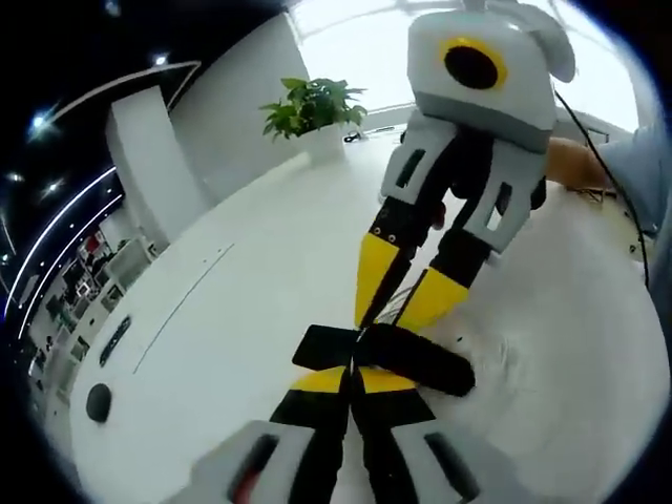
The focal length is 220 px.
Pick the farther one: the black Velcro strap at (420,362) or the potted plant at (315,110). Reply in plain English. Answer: That would be the potted plant.
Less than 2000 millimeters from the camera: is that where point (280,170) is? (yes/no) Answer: Yes
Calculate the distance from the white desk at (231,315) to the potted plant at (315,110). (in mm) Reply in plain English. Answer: approx 689 millimeters
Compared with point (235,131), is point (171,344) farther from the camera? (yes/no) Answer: No
